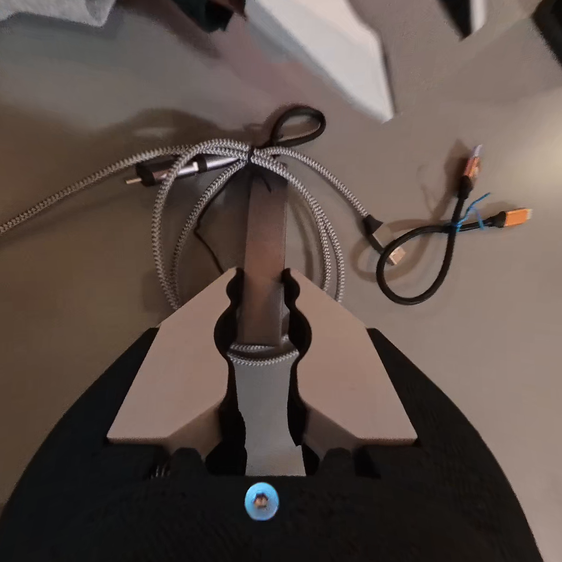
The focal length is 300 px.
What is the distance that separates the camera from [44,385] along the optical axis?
127mm

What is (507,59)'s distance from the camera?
10.62 inches

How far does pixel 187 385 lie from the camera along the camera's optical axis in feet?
0.240

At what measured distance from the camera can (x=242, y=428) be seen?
5.87 inches

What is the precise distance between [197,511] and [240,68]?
224mm

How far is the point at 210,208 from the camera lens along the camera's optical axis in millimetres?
168

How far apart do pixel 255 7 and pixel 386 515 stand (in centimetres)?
14.0

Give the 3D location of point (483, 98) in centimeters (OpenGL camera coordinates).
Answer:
(15.8, 14.3, -25.2)

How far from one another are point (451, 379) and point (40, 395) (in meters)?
0.229

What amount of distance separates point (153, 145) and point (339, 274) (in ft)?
0.423

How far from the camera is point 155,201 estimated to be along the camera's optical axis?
0.160 m

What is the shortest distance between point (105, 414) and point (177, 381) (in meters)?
0.018

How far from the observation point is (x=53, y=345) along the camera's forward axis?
0.432ft

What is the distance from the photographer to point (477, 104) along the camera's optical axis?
0.815 ft

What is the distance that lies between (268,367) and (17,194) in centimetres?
15.4

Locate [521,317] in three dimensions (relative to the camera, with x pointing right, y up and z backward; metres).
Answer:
(0.170, -0.028, -0.220)

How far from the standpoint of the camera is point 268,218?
161 mm

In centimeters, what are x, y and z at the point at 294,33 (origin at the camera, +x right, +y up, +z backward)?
(0.4, 8.1, -10.3)
